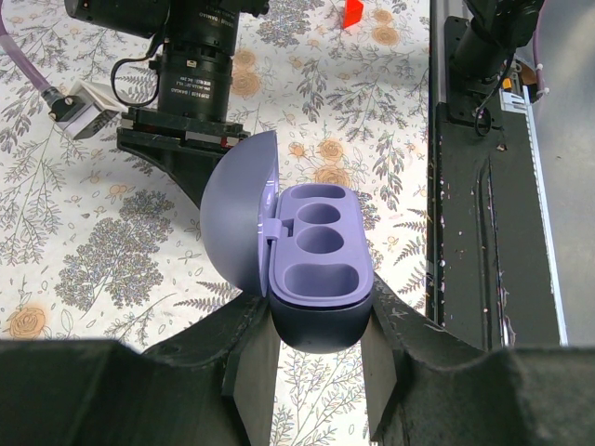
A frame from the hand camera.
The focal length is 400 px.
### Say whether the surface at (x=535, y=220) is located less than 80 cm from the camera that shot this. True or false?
true

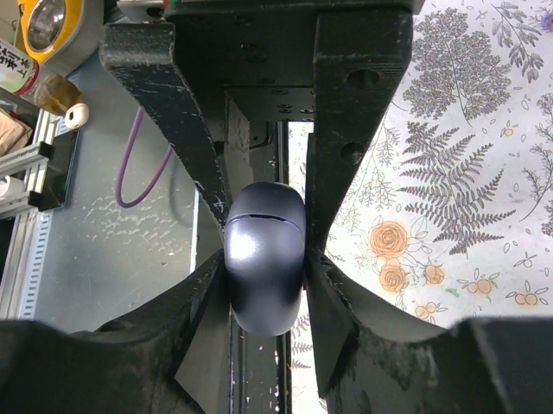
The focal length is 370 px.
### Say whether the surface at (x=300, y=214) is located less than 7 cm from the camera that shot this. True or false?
false

